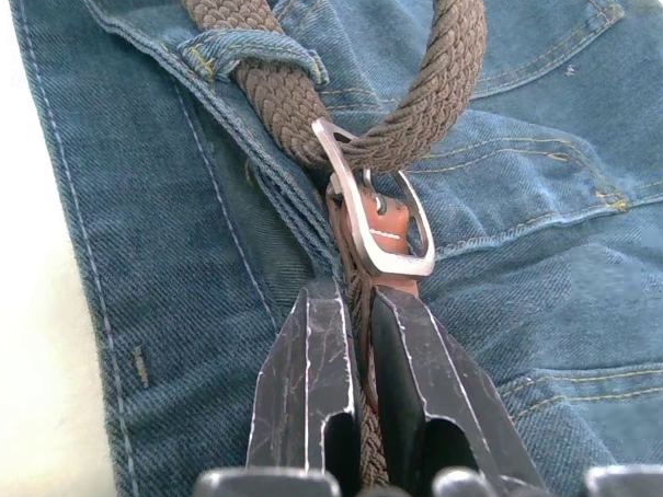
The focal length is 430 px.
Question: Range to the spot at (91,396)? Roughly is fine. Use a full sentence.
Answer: From where the picture was taken, the spot at (91,396) is about 88 mm away.

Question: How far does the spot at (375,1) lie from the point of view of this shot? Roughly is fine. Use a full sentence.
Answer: The camera sees the spot at (375,1) at a depth of 180 mm.

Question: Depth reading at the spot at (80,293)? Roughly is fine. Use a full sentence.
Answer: Measured from the camera, the spot at (80,293) is 97 mm away.

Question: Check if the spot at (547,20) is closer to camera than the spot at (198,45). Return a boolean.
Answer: False

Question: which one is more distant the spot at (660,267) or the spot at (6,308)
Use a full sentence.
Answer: As for the spot at (660,267) and the spot at (6,308), the farther away is the spot at (660,267).

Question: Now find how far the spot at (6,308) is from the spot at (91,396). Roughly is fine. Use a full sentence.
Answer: Measured point to point, the spot at (91,396) and the spot at (6,308) are 28 mm apart.

